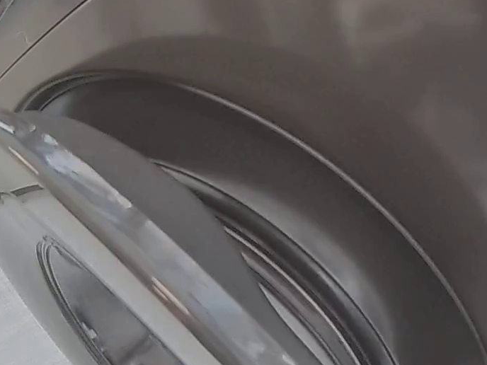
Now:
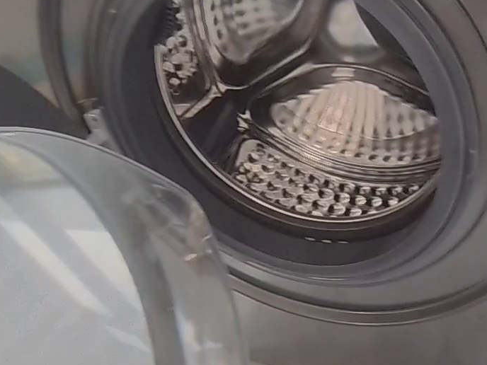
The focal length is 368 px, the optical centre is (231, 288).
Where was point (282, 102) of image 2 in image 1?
hidden
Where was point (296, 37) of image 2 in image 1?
hidden
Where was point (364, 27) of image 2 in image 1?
hidden
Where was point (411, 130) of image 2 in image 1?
hidden
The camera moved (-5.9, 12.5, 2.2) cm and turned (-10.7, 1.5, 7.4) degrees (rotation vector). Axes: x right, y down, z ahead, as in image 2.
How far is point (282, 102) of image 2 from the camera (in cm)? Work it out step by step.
In image 1: hidden, so can't triangulate
Estimated depth ≈ 56.5 cm
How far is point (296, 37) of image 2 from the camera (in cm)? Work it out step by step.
In image 1: hidden, so can't triangulate
Estimated depth ≈ 46.2 cm
